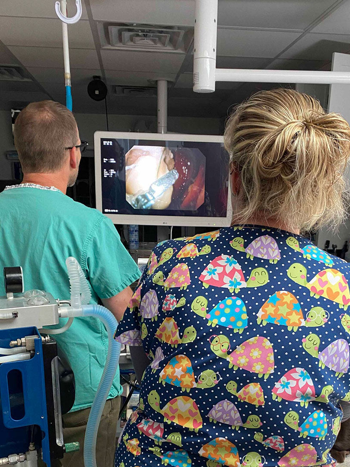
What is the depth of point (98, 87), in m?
2.992
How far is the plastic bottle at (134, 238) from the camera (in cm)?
205.5
